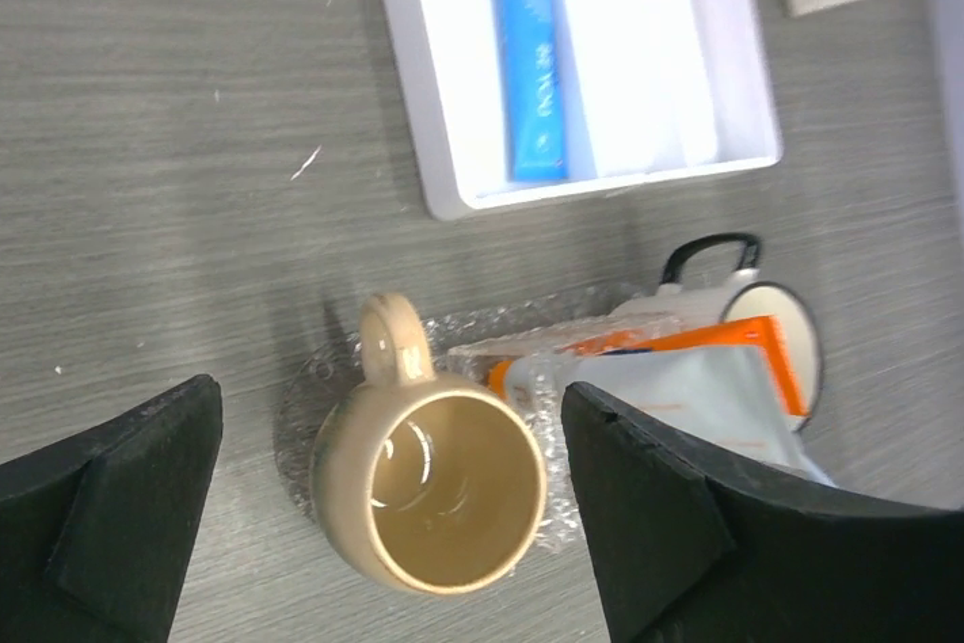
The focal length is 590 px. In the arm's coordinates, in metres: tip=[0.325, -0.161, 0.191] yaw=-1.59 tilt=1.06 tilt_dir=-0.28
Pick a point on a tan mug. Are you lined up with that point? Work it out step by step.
Tan mug: at (430, 490)
Where the gripper would land if it went straight down: (260, 394)
Gap right in the image ≈ 0.083 m
Gap up in the image ≈ -0.049 m
Image right, in the arm's axes = (cos(yaw), sin(yaw)) = (cos(-1.59), sin(-1.59)) = (-0.019, -1.000)
Image up, in the arm's axes = (-sin(yaw), cos(yaw)) = (1.000, -0.019)
Move = gap right × image right + gap up × image up = 0.083 × (-0.019, -1.000) + (-0.049) × (1.000, -0.019) = (-0.051, -0.082) m
Goal = tip + move = (0.325, -0.161) + (-0.051, -0.082) = (0.274, -0.243) m
Length of the move = √((-0.051)² + (-0.082)²) = 0.097 m
Lined up (within 0.02 m)? 0.097 ≥ 0.02, so no
